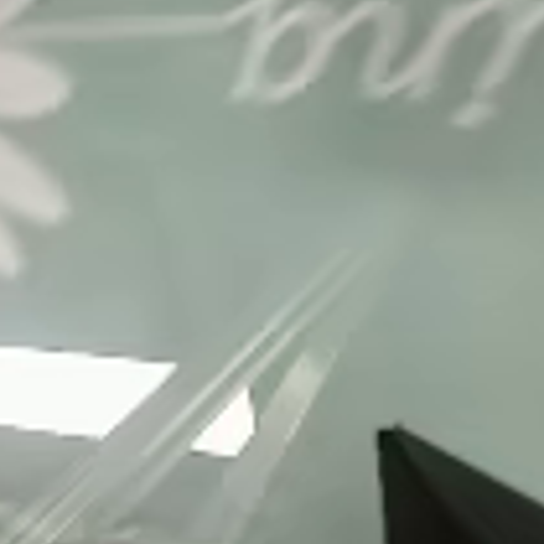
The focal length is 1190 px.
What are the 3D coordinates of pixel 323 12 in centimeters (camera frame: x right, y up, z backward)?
(0.8, 4.1, -19.0)

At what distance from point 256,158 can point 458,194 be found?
36 mm

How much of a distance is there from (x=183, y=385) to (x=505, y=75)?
9.2 centimetres

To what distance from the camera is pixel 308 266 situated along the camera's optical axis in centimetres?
21.2

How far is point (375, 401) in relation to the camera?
0.219 metres

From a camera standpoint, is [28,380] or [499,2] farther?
[28,380]

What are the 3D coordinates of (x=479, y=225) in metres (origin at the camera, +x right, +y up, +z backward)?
(0.033, 0.008, -0.194)

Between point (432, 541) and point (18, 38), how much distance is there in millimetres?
116

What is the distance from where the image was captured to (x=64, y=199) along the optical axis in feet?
0.753

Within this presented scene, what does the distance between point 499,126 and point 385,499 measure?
62 millimetres

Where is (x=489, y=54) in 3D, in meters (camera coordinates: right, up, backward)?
(0.032, 0.033, -0.182)

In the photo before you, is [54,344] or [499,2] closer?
[499,2]

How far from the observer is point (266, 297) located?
8.63 inches

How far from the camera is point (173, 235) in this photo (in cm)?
22.2

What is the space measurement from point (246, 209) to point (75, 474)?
85mm

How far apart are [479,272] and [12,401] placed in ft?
0.377

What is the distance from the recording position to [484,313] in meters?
0.201

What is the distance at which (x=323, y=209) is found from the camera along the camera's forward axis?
20.5cm

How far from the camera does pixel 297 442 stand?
231 millimetres

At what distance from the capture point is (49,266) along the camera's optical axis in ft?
0.784
